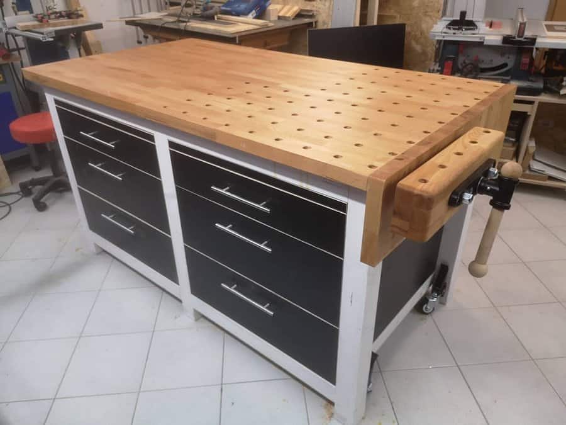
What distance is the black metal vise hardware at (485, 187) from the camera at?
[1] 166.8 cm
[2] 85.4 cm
[1]
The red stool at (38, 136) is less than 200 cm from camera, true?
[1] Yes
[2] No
[2]
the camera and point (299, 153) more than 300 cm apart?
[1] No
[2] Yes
[1]
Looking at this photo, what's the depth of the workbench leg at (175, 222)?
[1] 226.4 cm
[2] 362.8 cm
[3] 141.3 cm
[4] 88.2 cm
[1]
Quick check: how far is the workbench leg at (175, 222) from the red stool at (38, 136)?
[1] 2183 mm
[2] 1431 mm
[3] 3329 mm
[2]
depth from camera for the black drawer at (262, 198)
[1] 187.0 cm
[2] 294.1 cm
[1]
